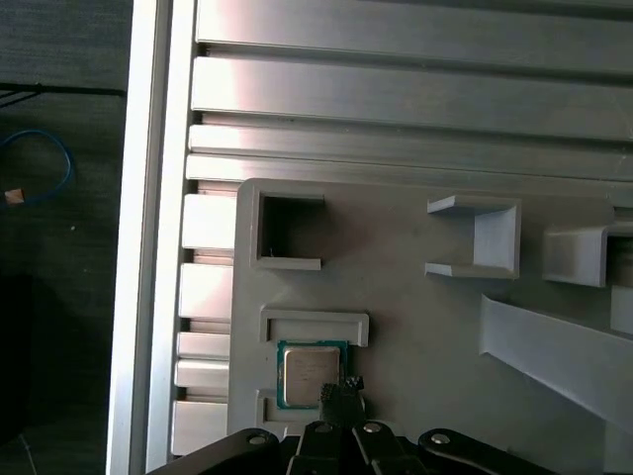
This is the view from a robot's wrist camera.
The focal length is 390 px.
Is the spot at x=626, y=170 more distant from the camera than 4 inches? Yes
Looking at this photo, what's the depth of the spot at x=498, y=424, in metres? 0.22 metres, roughly.
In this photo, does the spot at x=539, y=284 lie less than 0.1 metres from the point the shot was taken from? No
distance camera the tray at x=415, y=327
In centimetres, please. It's roughly 22 centimetres from the lens.
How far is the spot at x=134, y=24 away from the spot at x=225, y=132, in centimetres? The distance is about 8 centimetres.
